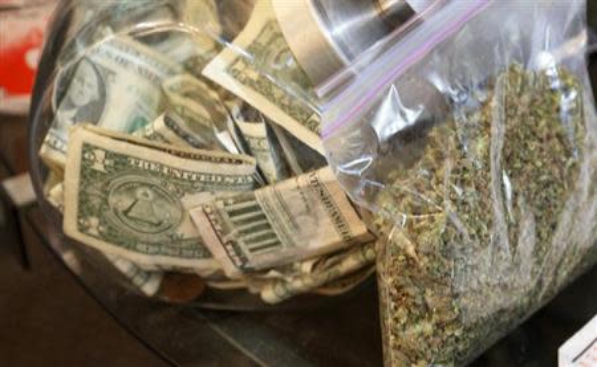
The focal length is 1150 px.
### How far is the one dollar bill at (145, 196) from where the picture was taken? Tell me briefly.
Roughly 60.9 cm from the viewpoint.

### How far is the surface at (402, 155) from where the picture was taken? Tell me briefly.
Roughly 56.3 cm from the viewpoint.

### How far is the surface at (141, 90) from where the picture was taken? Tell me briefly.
Roughly 61.8 cm from the viewpoint.

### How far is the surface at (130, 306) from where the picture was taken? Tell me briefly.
Roughly 67.0 cm from the viewpoint.

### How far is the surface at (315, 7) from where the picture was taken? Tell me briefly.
Roughly 56.0 cm from the viewpoint.

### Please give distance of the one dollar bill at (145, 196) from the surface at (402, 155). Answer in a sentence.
That's roughly 14.1 cm.

